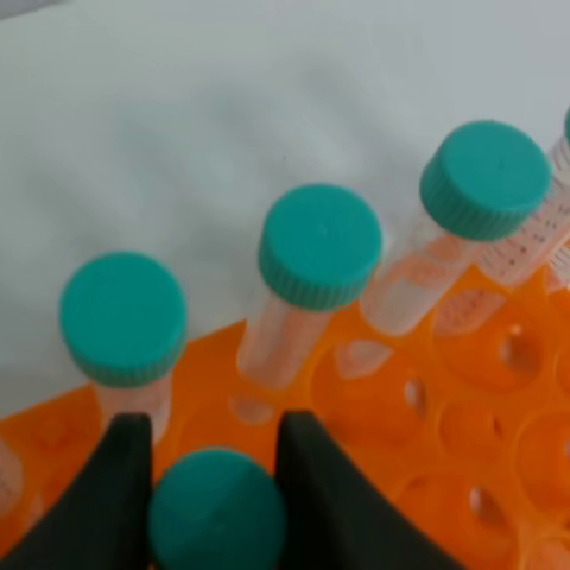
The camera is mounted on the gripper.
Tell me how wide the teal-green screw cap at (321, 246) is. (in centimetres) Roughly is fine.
2 centimetres
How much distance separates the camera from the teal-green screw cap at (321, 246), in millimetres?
142 millimetres
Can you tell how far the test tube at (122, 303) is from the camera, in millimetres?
135 millimetres
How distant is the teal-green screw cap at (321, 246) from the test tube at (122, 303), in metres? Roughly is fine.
0.04 metres
